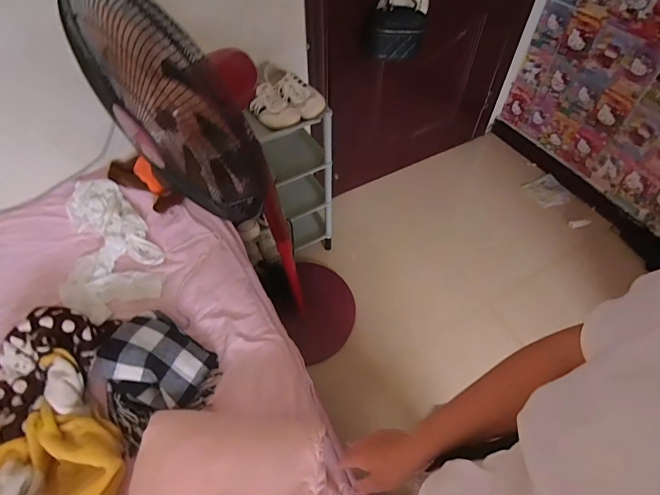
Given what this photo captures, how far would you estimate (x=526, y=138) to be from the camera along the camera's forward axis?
6.765 feet

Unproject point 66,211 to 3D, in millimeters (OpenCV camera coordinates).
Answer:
(-788, -109, 1173)

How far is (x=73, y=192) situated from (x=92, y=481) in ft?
2.73

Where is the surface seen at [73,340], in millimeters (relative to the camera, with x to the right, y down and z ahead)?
(-589, 213, 900)

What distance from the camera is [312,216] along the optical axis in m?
1.70

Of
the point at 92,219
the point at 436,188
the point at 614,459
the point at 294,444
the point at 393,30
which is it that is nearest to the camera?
the point at 614,459

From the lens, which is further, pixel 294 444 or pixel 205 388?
pixel 205 388

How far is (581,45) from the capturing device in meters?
1.62

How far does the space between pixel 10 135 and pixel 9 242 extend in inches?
17.87

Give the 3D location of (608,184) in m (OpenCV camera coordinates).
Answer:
(1.239, -0.281, 1.747)

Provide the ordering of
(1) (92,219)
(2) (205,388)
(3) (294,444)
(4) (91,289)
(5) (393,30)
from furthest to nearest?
(5) (393,30), (1) (92,219), (4) (91,289), (2) (205,388), (3) (294,444)

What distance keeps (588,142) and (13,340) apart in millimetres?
2147

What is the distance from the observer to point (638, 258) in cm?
168.7

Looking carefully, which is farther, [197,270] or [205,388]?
[197,270]

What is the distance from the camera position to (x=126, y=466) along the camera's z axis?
765 mm

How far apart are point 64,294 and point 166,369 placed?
0.40 meters

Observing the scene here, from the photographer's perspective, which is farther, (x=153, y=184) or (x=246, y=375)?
(x=153, y=184)

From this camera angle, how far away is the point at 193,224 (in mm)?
1158

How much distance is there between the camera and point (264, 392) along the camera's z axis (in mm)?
852

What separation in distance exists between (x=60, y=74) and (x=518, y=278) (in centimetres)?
198.2

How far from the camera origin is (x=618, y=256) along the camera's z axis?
1.73 metres

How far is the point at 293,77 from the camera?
122.5 centimetres

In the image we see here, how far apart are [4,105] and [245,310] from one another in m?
1.09
